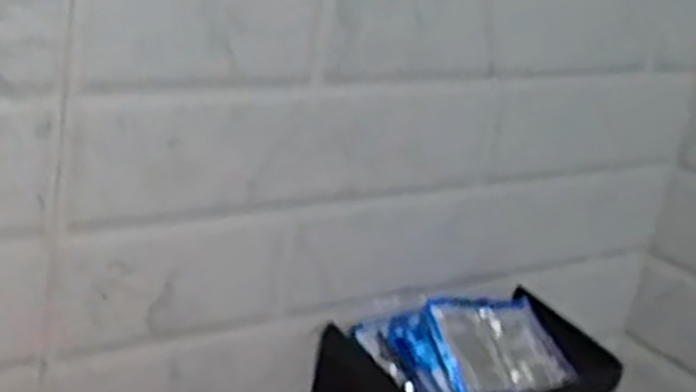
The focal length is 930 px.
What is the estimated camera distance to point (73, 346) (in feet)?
1.60

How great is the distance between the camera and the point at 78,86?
0.43 metres

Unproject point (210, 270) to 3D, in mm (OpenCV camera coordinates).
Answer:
(-79, 43, 529)

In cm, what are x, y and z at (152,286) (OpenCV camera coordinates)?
(-10.8, 5.1, 50.8)

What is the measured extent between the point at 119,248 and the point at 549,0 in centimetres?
32.2

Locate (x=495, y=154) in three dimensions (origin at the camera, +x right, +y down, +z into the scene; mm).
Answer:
(96, -29, 657)

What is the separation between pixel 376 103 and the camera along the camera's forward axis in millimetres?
558

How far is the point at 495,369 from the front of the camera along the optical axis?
1.969 feet

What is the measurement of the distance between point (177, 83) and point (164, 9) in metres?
0.04

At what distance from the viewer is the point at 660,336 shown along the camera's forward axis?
0.79 metres

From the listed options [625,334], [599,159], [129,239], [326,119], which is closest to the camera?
[129,239]

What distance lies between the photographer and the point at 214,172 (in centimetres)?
50.0

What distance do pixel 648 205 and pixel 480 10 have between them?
26.1 centimetres

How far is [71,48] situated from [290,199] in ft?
0.56

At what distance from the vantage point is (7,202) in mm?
432

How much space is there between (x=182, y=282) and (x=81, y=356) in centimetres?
6.9

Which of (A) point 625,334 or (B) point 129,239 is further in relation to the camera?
(A) point 625,334

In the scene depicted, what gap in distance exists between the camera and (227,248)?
1.743ft

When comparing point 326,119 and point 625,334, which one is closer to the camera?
point 326,119

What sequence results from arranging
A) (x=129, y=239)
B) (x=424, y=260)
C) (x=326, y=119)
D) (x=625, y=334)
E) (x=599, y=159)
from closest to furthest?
(x=129, y=239) → (x=326, y=119) → (x=424, y=260) → (x=599, y=159) → (x=625, y=334)

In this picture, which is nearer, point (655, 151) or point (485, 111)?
point (485, 111)

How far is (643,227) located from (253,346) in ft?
1.16

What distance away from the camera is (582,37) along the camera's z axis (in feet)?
2.17
